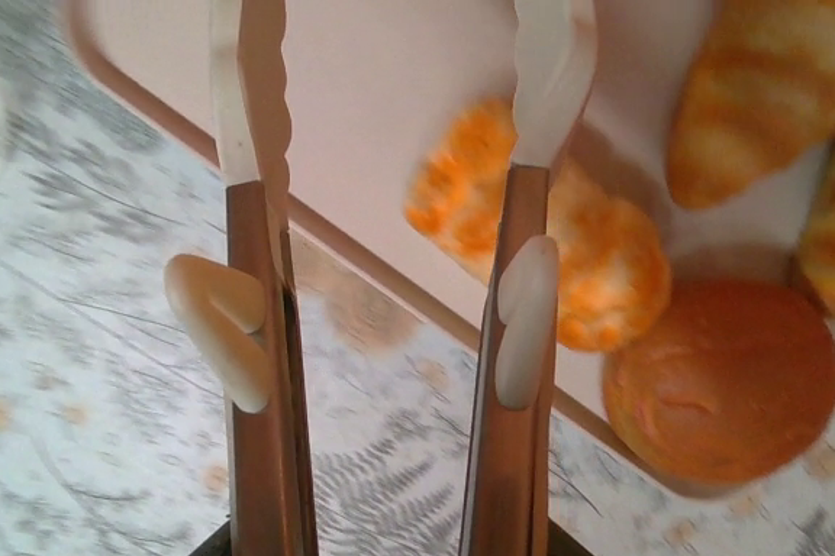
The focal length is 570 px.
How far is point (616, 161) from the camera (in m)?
0.244
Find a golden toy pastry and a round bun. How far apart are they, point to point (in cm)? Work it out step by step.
Golden toy pastry: pixel (755, 107), depth: about 20.6 cm
Round bun: pixel (724, 391), depth: about 21.9 cm
Difference in the image plane: about 10.6 cm
Depth difference = 21.9 - 20.6 = 1.3 cm
Total distance = sqrt(difference in the image plane^2 + depth difference^2) = sqrt(10.6^2 + 1.3^2) = 10.7 cm
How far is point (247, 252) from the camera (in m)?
0.087
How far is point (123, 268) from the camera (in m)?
0.263
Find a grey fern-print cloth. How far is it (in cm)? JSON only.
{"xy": [67, 440], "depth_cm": 28.4}
